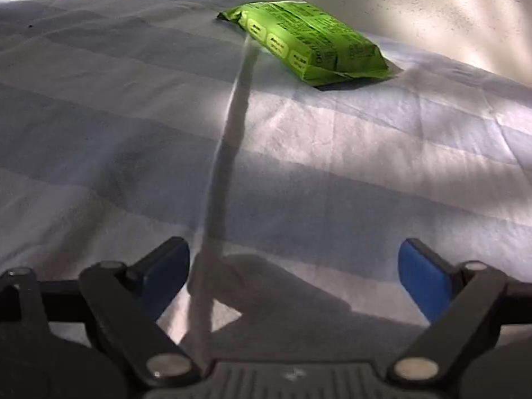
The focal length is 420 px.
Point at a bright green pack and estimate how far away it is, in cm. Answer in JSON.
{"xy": [305, 46], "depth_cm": 29.3}
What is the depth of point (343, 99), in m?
0.29
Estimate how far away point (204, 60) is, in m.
0.29
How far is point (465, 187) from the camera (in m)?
0.25
